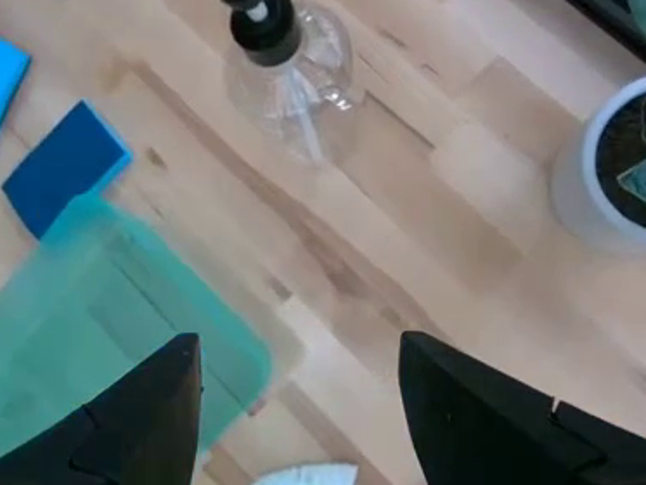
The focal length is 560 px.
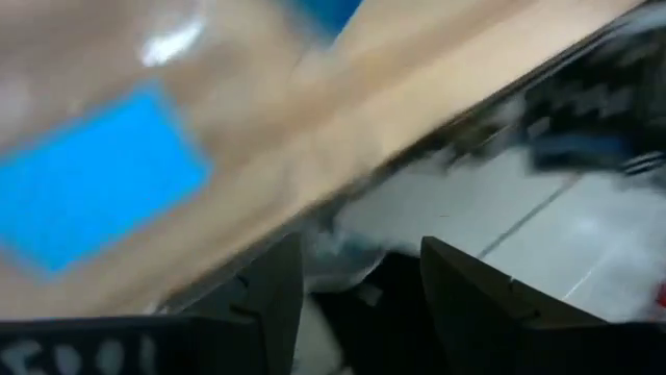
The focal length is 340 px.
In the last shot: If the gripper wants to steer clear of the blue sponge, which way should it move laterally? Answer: right
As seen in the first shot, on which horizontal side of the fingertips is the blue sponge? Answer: left
